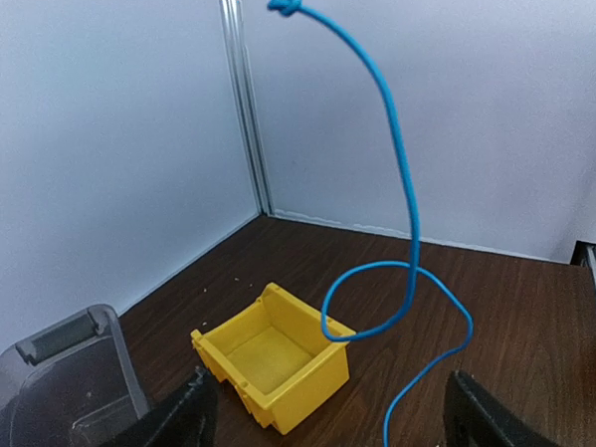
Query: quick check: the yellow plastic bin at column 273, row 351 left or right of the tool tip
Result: Left
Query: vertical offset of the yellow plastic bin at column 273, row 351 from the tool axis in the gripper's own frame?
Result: Down: 23.4 centimeters
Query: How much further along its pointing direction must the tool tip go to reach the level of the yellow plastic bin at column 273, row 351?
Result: 23.3 centimeters
